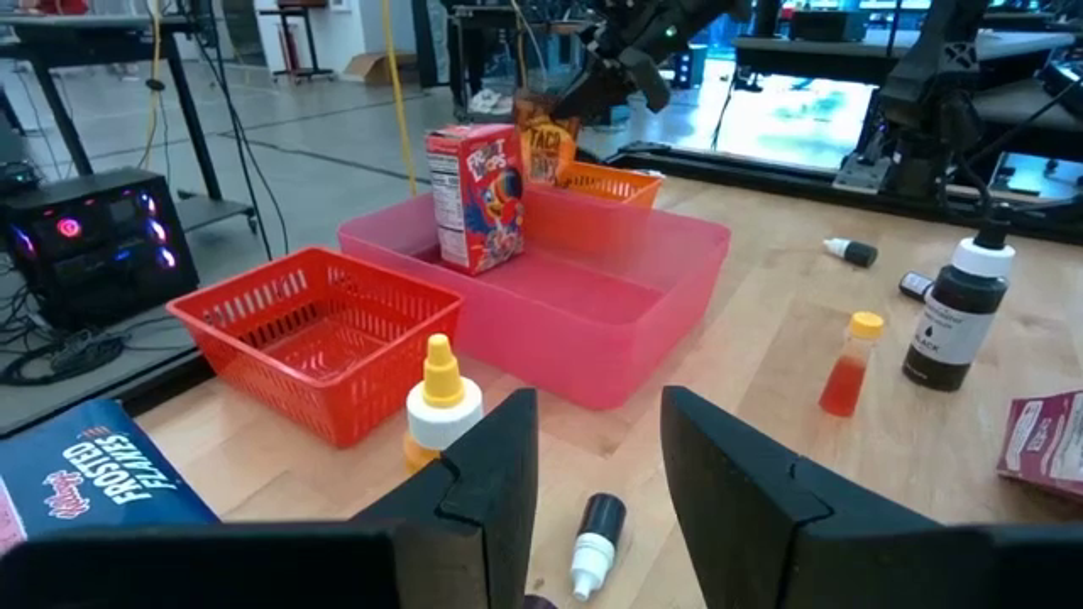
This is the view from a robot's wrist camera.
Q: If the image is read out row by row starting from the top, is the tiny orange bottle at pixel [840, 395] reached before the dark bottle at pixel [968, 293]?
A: no
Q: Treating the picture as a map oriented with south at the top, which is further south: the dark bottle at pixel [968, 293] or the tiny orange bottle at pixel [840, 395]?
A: the dark bottle
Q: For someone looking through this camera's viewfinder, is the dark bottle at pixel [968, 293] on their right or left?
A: right
